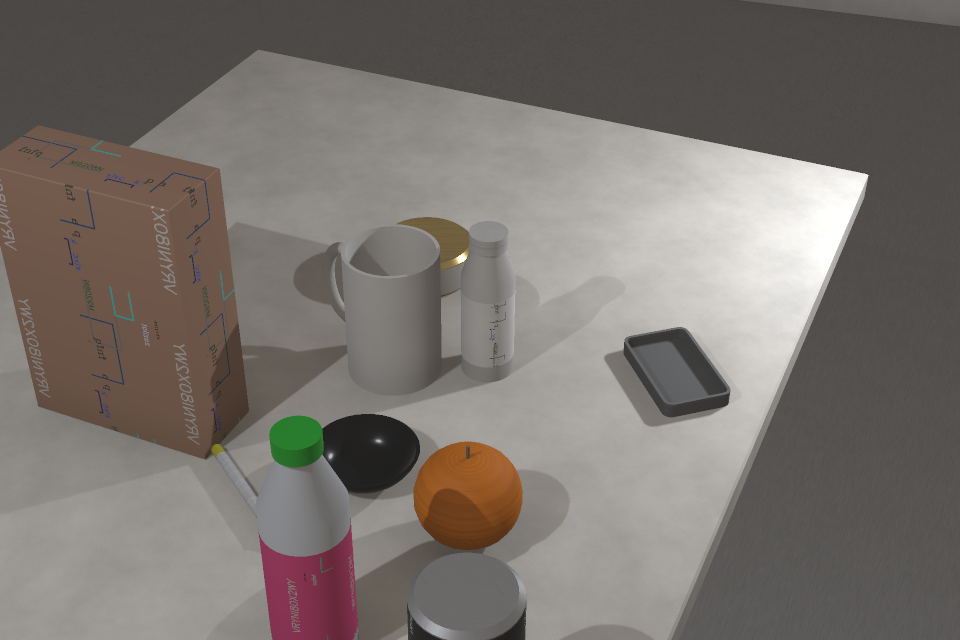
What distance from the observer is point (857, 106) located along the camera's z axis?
10.391ft

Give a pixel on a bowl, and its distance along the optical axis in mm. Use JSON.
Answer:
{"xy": [370, 451], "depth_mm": 1033}

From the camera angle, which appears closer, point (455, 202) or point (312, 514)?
point (312, 514)

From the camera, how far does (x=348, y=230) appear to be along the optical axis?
1.29 meters

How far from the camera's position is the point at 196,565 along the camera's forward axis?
0.94 meters

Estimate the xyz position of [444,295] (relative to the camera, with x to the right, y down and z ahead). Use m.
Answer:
(-0.031, -0.021, 1.201)

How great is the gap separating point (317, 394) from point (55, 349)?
20.1 centimetres

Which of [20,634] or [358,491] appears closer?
[20,634]

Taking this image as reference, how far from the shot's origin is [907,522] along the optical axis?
2.08 meters

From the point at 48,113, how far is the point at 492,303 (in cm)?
232.7

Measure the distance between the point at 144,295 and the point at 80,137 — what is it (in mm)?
126

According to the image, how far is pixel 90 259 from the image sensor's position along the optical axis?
960mm

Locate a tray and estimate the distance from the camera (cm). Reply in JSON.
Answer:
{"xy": [676, 372], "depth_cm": 111.3}

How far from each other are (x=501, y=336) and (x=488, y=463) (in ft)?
0.58

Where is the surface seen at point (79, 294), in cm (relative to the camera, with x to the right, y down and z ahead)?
(-28.5, -1.8, 98.5)

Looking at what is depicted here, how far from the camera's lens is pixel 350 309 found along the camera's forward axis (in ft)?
3.49

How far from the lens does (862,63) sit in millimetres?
3350

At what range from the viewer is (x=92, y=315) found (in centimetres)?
99.2

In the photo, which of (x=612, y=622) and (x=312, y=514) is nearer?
(x=312, y=514)
